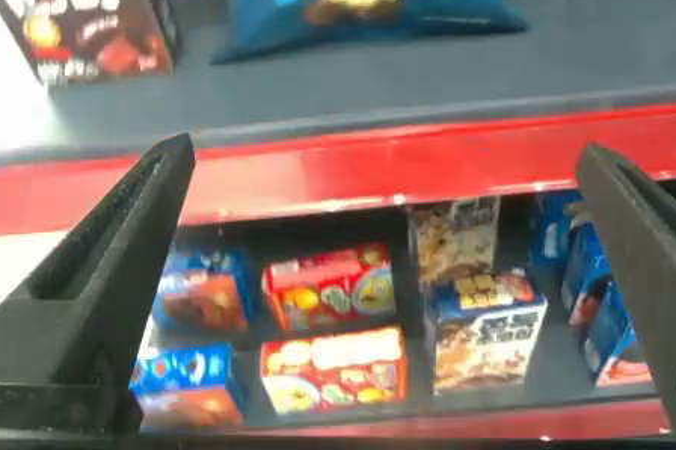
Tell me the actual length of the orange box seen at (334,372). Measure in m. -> 0.153
